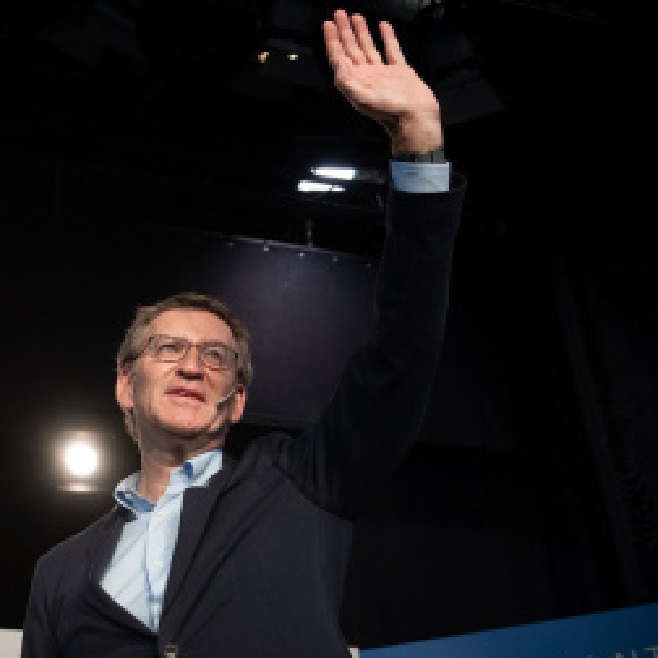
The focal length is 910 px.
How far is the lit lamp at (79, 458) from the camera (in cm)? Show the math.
Edges: (79, 431), (79, 492)
Actual size ≈ 29.5 cm
Size in pixels = 492 - 431 = 61 px
Depth = focal length * actual size / size in pixels = 910 * 29.5 / 61 = 440.1 cm
